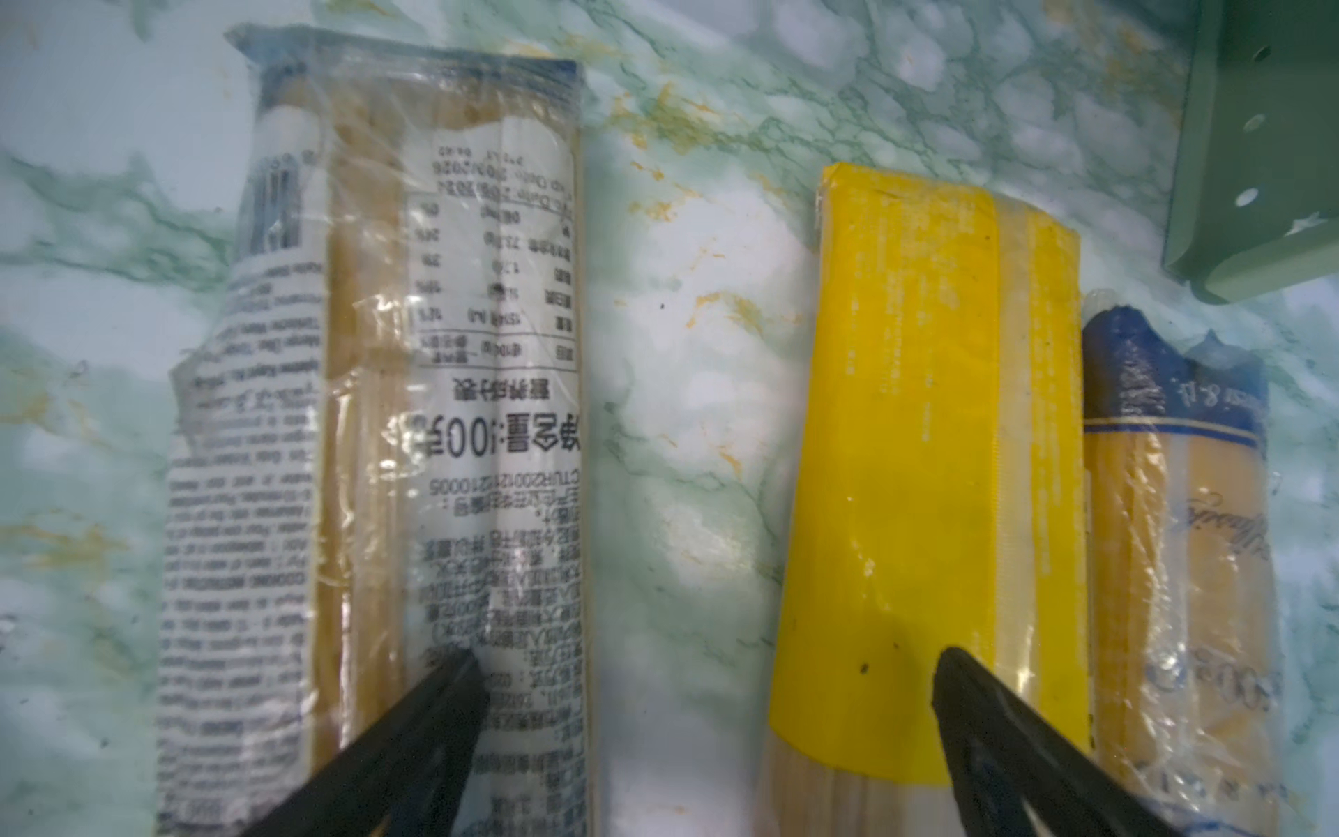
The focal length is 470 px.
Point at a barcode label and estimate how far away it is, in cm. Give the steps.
Location: (272, 199)
Endpoints: (269, 157), (269, 252)
Size in the image = 252 − 157 = 95 px
Actual size ≈ 1.9 cm
Depth = focal length × actual size / size in the image = 470 × 1.9 / 95 = 9.4 cm
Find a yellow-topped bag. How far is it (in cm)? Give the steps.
Location: (936, 527)
Endpoints: (923, 785), (981, 189)
Size in the image = √((981 − 923)² + (785 − 189)²) = 599 px
Actual size ≈ 13.9 cm
Depth = focal length × actual size / size in the image = 470 × 13.9 / 599 = 10.9 cm
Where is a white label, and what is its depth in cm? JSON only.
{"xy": [490, 210], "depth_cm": 9.9}
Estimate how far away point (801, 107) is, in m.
0.154
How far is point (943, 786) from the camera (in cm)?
10.0
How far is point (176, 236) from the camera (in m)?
0.115
